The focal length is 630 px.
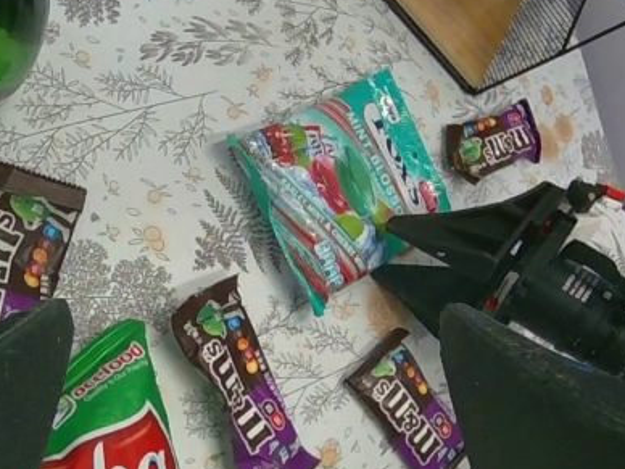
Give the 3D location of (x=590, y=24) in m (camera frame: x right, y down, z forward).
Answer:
(0.315, -0.238, 0.744)

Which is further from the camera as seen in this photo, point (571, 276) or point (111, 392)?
point (571, 276)

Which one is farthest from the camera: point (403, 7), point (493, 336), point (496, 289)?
point (403, 7)

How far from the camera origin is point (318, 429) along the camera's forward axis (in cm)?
43.3

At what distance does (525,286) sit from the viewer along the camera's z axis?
0.417m

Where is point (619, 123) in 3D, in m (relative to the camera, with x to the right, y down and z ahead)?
(0.351, -0.127, 0.752)

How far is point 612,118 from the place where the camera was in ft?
2.482

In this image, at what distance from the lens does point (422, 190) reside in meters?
0.519

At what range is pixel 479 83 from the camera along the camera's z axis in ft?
1.932

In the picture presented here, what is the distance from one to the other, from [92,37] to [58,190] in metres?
0.106

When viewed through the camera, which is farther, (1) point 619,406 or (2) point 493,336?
(2) point 493,336

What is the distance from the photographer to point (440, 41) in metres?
0.566

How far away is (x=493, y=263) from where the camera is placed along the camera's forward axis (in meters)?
0.412

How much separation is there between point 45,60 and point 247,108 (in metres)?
0.140

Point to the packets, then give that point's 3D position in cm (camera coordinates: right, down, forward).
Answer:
(248, 387), at (-4.0, 9.5, 39.1)

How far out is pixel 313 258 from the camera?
42.5cm

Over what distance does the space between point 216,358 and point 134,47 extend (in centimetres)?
20.6

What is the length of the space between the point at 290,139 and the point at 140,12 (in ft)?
0.428
